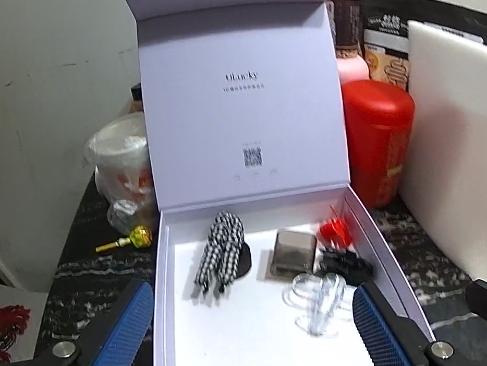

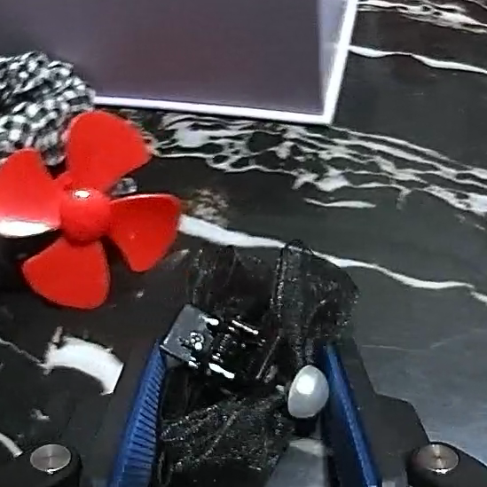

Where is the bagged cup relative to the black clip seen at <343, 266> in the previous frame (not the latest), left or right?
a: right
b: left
b
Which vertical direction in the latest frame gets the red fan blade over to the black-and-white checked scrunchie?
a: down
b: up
b
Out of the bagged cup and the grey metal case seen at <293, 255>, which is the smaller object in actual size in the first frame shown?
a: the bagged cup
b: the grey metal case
b
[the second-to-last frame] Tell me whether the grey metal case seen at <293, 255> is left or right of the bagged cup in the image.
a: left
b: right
b
